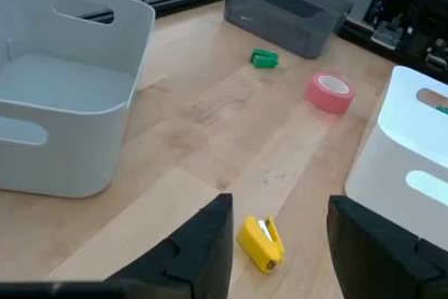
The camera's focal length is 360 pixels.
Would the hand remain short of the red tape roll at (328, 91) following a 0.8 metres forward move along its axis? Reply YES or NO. NO
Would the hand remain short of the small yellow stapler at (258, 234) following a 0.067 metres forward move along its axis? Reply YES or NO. YES
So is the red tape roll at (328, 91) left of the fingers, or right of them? right
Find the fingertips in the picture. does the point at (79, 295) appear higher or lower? lower
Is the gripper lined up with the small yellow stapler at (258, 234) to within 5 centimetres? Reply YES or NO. NO
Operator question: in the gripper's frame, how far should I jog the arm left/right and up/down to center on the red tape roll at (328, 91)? right: 0.093 metres / down: 0.036 metres
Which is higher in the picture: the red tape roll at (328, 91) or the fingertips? the red tape roll at (328, 91)
